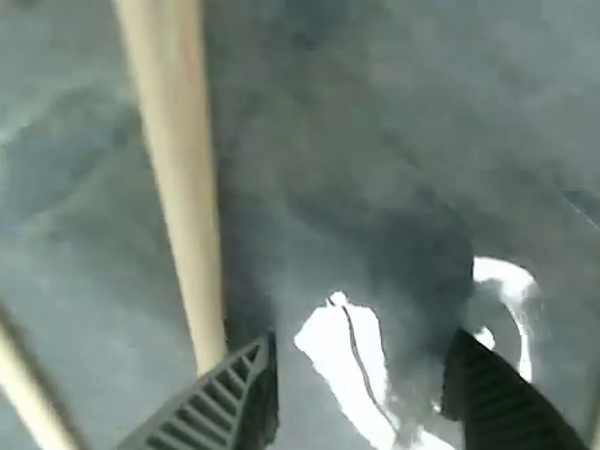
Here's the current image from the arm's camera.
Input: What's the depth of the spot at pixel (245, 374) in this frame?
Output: I'd say 4.5 inches.
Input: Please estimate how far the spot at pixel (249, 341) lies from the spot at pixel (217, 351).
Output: They're about 0.4 inches apart.
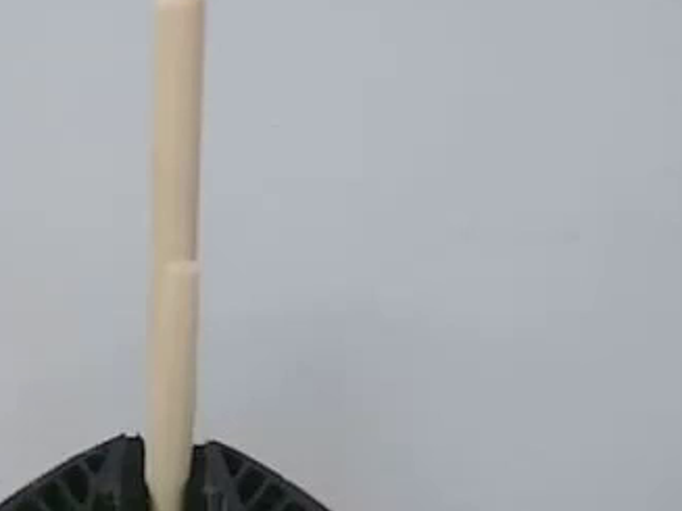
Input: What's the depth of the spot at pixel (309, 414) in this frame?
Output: I'd say 17.3 inches.
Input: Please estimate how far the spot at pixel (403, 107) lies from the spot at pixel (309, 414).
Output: They're about 5.8 inches apart.
